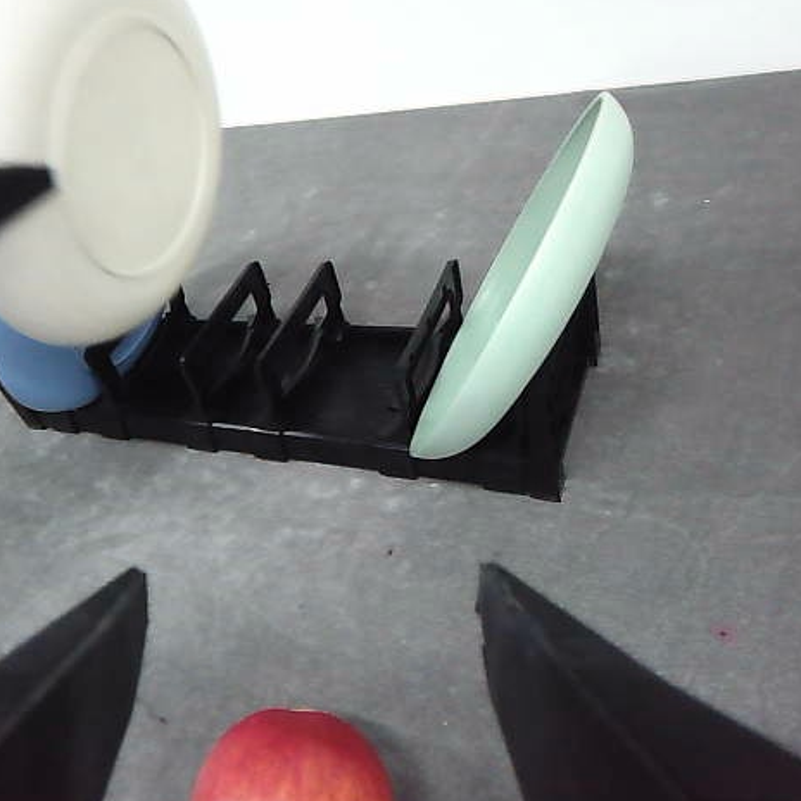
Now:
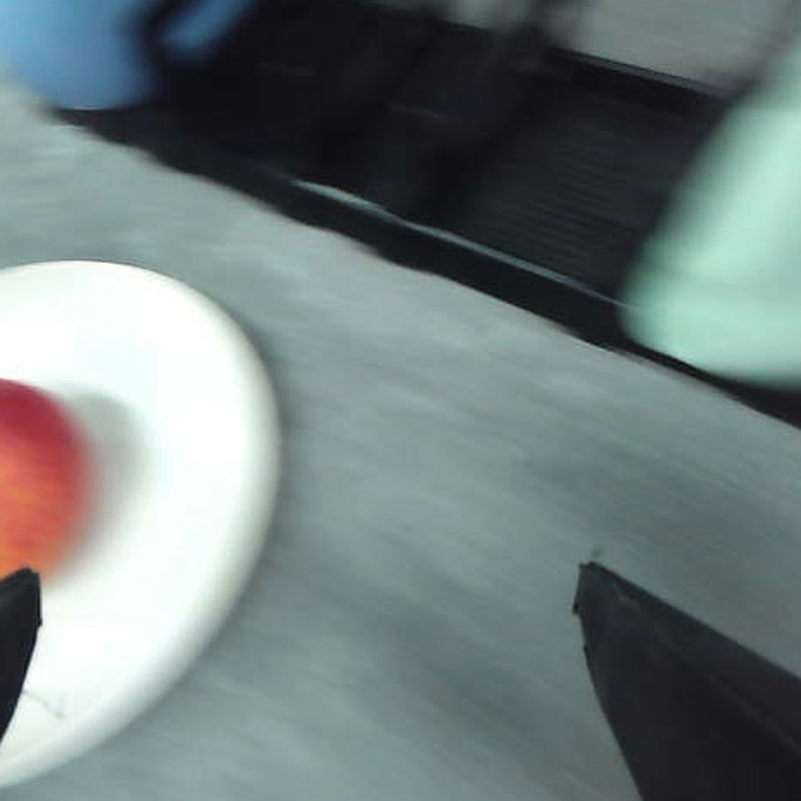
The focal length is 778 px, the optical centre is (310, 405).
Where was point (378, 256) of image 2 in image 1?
[259, 459]
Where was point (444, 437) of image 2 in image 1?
[318, 550]
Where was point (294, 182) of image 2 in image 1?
[202, 424]
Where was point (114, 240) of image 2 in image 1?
[86, 490]
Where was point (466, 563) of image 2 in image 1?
[342, 617]
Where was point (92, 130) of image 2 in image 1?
[62, 427]
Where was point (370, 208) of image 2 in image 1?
[252, 429]
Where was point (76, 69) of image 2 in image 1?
[55, 386]
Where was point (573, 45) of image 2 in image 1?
[357, 322]
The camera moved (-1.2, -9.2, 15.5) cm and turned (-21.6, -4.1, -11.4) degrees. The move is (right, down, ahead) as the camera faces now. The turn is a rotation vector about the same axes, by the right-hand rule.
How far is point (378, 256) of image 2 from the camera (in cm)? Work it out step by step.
In image 1: (259, 459)
Lens distortion: small
Without the rotation = (259, 459) rotated by (21.6, 4.1, 11.4) degrees = (334, 154)
Disparity in y = 154 − 256 = -102 px
Pixels from centre = 154 − 405 = -251 px
Depth = (focal length × move down − pixels from centre × move ahead) ÷ disparity = (778 × (-9.2) − (-251) × 15.5) ÷ (-102) = (-7157.6 − (-3890.5)) ÷ (-102) = -3267.1 ÷ (-102) = 32.0 cm
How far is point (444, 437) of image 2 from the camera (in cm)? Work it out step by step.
In image 1: (318, 550)
Lens distortion: small
Without the rotation = (318, 550) rotated by (21.6, 4.1, 11.4) degrees = (375, 259)
Disparity in y = 259 − 437 = -178 px
Pixels from centre = 259 − 405 = -146 px
Depth = (focal length × move down − pixels from centre × move ahead) ÷ disparity = (778 × (-9.2) − (-146) × 15.5) ÷ (-178) = (-7157.6 − (-2263)) ÷ (-178) = -4894.6 ÷ (-178) = 27.5 cm
